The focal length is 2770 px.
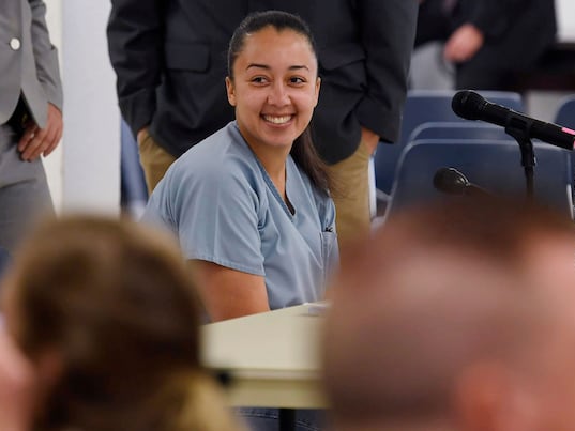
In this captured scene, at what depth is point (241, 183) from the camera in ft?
19.0

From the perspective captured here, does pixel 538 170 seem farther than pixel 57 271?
Yes

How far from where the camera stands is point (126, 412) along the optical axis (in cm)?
167

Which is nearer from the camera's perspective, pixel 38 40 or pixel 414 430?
pixel 414 430

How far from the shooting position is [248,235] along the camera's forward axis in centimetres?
571

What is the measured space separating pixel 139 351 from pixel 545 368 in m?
0.25

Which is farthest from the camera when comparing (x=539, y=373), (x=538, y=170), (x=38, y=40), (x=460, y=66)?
(x=460, y=66)

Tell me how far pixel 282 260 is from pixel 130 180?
619 cm

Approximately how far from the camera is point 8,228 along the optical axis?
6.45m

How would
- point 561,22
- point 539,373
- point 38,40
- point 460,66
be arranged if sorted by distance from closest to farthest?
1. point 539,373
2. point 38,40
3. point 460,66
4. point 561,22

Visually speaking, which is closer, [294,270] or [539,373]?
[539,373]

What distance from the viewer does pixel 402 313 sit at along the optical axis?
5.15ft

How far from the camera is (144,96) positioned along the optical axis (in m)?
7.50

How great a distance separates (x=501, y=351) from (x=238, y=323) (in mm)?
3412

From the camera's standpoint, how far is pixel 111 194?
1137cm

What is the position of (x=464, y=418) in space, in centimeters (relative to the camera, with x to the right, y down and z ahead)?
(10, 11, 156)

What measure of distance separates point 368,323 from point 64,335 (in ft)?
0.61

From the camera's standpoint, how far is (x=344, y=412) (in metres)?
1.61

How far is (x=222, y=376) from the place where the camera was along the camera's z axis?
2.05 m

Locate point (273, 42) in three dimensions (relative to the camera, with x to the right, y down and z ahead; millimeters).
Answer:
(-31, -392, 6277)

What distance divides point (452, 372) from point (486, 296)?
47 mm

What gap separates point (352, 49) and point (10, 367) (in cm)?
589

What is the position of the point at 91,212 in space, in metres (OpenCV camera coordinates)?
(-0.12, 0.00, 1.76)
